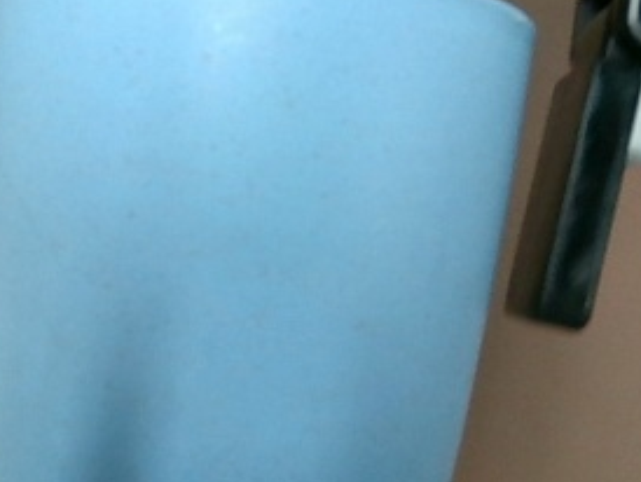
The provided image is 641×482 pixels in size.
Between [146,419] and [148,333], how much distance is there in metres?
0.010

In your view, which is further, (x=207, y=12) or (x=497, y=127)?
(x=497, y=127)

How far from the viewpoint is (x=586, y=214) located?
139 mm

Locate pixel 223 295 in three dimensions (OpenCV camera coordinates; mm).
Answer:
(-11, 6, 99)

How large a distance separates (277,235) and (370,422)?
0.090 feet

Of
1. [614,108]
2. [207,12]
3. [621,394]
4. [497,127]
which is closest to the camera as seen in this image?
[207,12]

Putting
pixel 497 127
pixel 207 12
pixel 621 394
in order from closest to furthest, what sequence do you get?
pixel 207 12, pixel 497 127, pixel 621 394

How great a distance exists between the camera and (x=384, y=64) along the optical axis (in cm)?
9.5

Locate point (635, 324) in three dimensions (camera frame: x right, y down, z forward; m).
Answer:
(0.190, 0.049, 0.564)

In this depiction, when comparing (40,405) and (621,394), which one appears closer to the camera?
(40,405)

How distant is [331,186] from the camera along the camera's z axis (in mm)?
97

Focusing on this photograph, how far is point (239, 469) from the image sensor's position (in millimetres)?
105

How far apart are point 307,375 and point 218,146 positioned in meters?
0.028

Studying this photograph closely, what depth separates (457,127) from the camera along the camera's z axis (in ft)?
0.341

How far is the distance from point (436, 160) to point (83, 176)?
0.129ft

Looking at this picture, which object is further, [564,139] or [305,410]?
[564,139]

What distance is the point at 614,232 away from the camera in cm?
58.3

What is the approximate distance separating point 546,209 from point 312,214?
0.202 feet

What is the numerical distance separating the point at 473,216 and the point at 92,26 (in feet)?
0.166

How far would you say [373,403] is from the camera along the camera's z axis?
0.358 ft

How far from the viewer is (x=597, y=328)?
560 mm

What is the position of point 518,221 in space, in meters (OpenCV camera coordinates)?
(0.089, -0.010, 0.417)

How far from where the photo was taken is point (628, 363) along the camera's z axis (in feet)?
1.822
